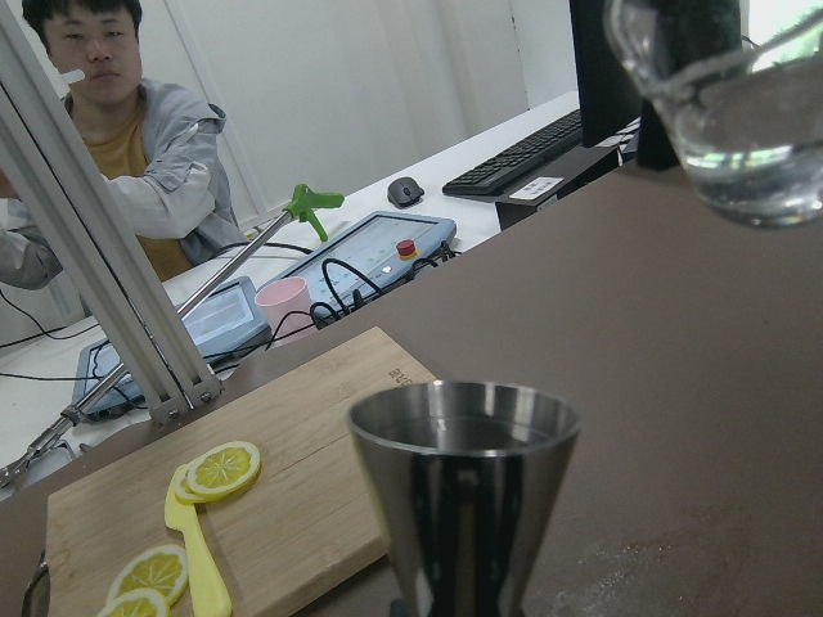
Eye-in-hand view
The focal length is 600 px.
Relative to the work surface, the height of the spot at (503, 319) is 0 mm.
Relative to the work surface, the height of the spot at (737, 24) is 296 mm.
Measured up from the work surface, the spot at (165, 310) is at 107 mm.
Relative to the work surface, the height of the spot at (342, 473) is 15 mm.
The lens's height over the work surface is 324 mm.
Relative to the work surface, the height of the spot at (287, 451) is 15 mm.
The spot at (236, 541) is 16 mm above the work surface.
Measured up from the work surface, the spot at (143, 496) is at 15 mm.
